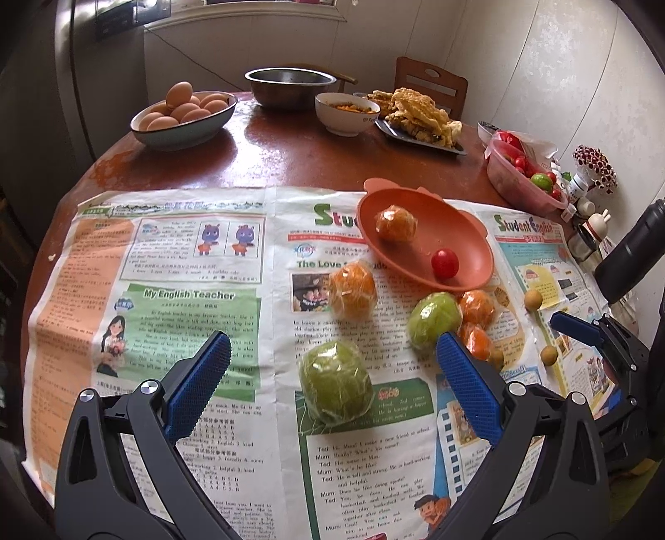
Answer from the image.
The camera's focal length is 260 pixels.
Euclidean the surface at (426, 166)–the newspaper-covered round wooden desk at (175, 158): 401 mm
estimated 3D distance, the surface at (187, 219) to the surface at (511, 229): 442 mm
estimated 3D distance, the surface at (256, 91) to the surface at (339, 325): 460 mm
